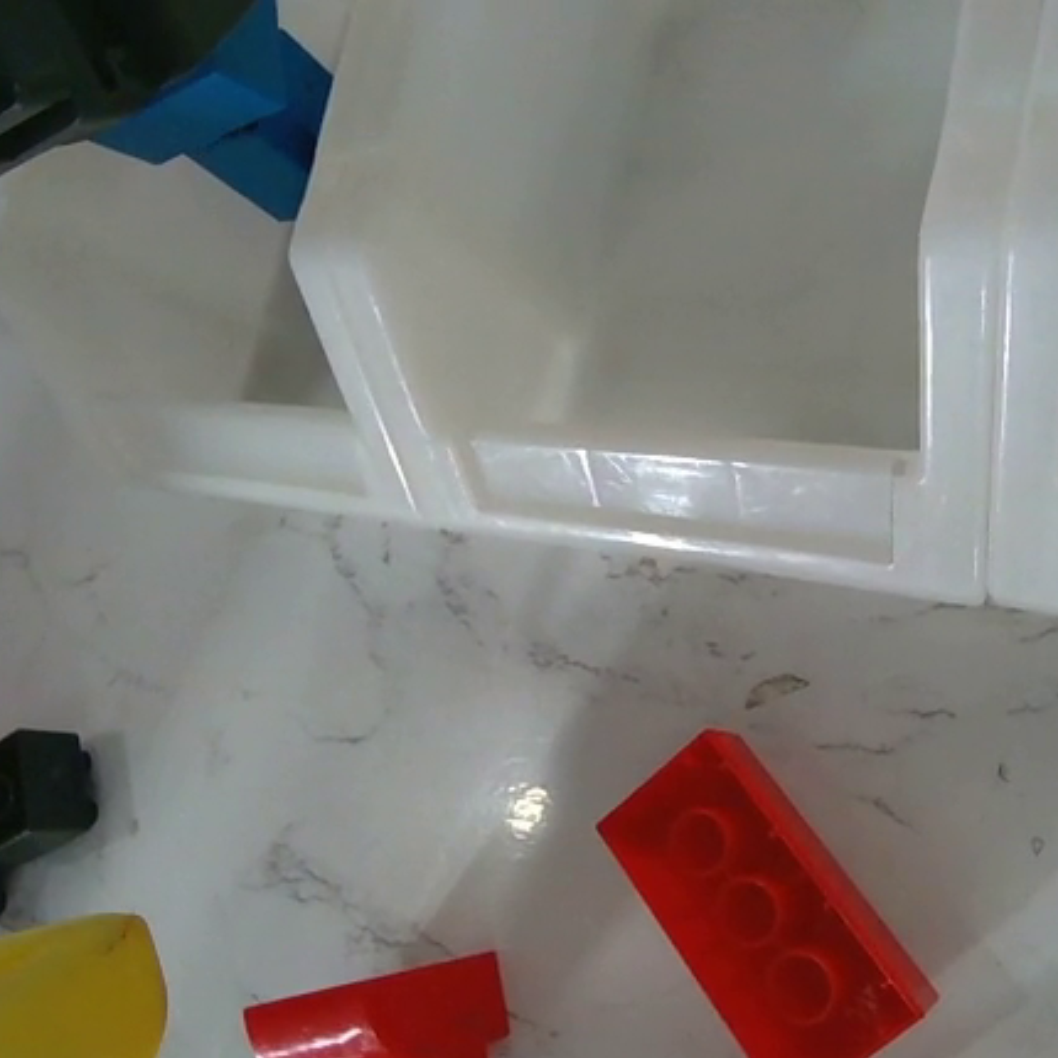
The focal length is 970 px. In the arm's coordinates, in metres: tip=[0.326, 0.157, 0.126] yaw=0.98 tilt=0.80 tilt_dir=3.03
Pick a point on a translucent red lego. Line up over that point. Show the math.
Translucent red lego: at (768, 918)
Spot straight below the gripper: (865, 919)
Error right in the image ~ -0.019 m
Error up in the image ~ -0.001 m
Image right, in the arm's axes = (cos(yaw), sin(yaw)) = (cos(0.98), sin(0.98)) = (0.557, 0.830)
Image up, in the arm's axes = (-sin(yaw), cos(yaw)) = (-0.830, 0.557)
Move = error right * image right + error up * image up = -0.019 * (0.557, 0.830) + (-0.001) * (-0.830, 0.557) = (-0.010, -0.016) m
Target = tip + move = (0.326, 0.157) + (-0.010, -0.016) = (0.316, 0.141) m
Length of the move = sqrt((-0.010)**2 + (-0.016)**2) = 0.019 m
Lined up before the move (within 0.02 m)? 0.019 < 0.02, so yes
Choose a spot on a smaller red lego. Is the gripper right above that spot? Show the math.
Smaller red lego: at (380, 1022)
Spot straight below the gripper: (865, 919)
Error right in the image ~ -0.090 m
Error up in the image ~ -0.020 m
Image right, in the arm's axes = (cos(yaw), sin(yaw)) = (cos(0.98), sin(0.98)) = (0.557, 0.830)
Image up, in the arm's axes = (-sin(yaw), cos(yaw)) = (-0.830, 0.557)
Move = error right * image right + error up * image up = -0.090 * (0.557, 0.830) + (-0.020) * (-0.830, 0.557) = (-0.034, -0.086) m
Target = tip + move = (0.326, 0.157) + (-0.034, -0.086) = (0.292, 0.071) m
Length of the move = sqrt((-0.034)**2 + (-0.086)**2) = 0.092 m
Lined up (within 0.02 m)? 0.092 >= 0.02, so no
